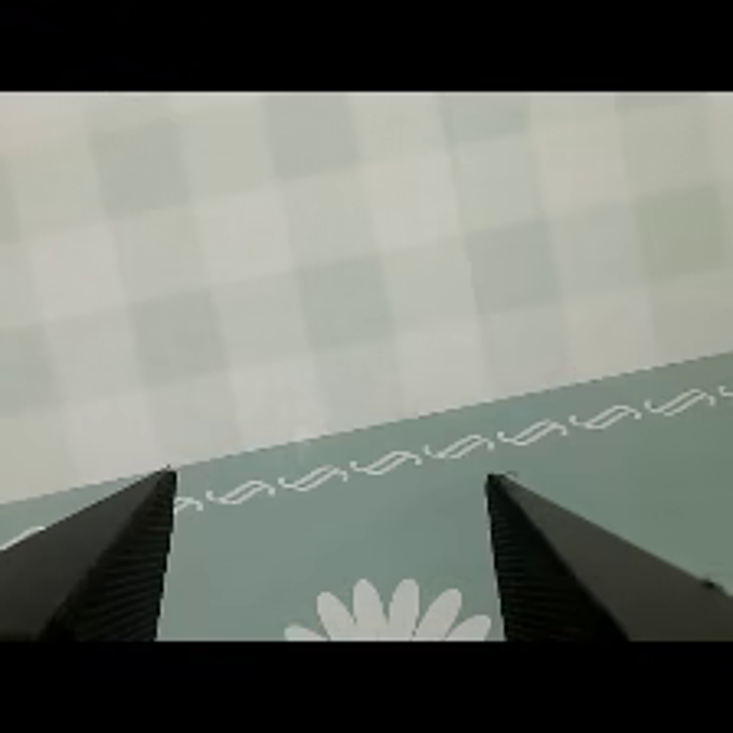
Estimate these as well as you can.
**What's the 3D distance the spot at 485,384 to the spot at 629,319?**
~7.3 centimeters

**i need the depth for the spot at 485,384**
~36.7 centimeters

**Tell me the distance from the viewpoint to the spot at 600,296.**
~36.3 centimeters

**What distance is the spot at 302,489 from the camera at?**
~37.1 centimeters

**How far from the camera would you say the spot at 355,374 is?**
~36.6 centimeters

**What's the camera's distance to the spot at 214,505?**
~37.1 centimeters

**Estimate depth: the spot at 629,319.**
~36.4 centimeters

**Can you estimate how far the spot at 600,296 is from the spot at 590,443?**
~6.9 centimeters

